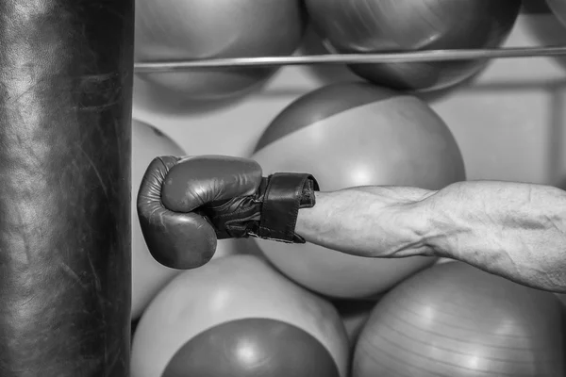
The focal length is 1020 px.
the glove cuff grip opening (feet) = 0.3
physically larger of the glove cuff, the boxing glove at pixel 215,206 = boxing glove
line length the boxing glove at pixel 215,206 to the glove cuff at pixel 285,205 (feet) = 0.4
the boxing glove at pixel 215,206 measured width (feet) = 0.6
